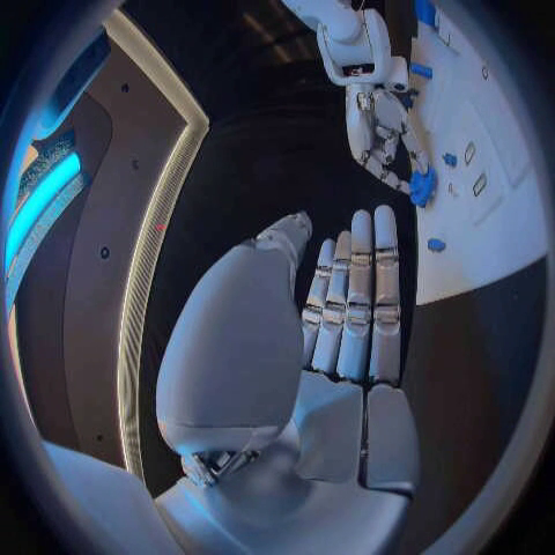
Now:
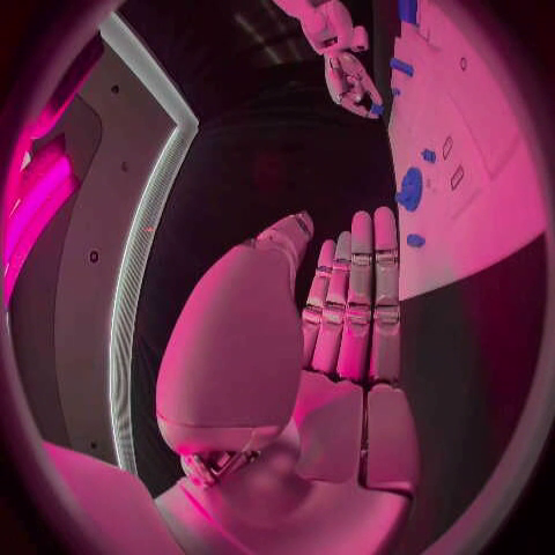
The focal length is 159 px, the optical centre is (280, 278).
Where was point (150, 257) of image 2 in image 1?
[161, 254]
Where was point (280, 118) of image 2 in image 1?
[292, 117]
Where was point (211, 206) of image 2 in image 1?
[222, 204]
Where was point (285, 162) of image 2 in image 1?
[297, 161]
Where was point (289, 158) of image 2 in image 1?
[302, 157]
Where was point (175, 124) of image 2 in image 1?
[185, 122]
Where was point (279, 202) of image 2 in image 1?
[292, 202]
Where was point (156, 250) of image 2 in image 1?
[167, 247]
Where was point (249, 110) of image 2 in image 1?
[260, 108]
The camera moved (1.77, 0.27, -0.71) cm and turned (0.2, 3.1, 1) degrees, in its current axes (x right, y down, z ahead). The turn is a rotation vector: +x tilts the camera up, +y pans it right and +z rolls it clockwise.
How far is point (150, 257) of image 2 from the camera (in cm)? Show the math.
Same point in image 1: (161, 254)
Lens distortion: too large to triangulate
Depth ~ 92.9 cm
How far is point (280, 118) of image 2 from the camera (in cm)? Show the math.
Same point in image 1: (292, 117)
Lens distortion: small
Corrected for the turn = (292, 117) rotated by (-0.2, -3.1, -1) degrees = (281, 118)
Disparity in x = 281 - 280 = 1 px, too small to triangulate
Depth ~ 84.7 cm
